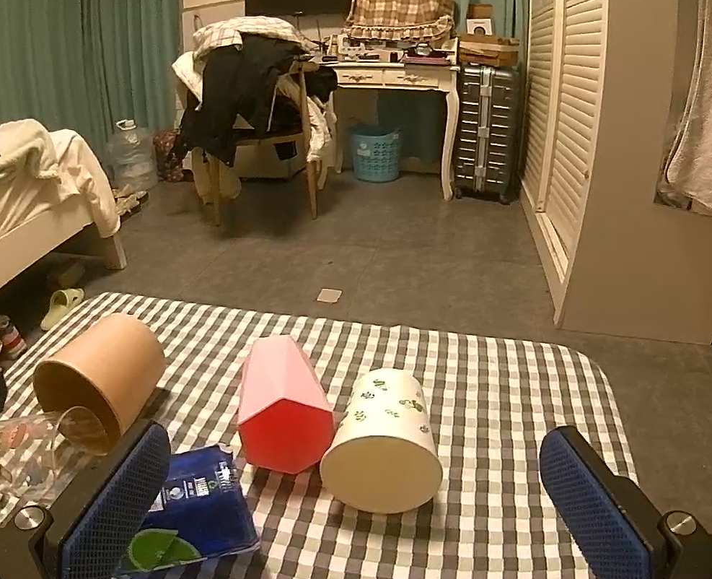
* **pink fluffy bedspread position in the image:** not found
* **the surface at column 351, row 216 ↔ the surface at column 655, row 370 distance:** 1.47 m
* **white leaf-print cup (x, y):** column 387, row 447
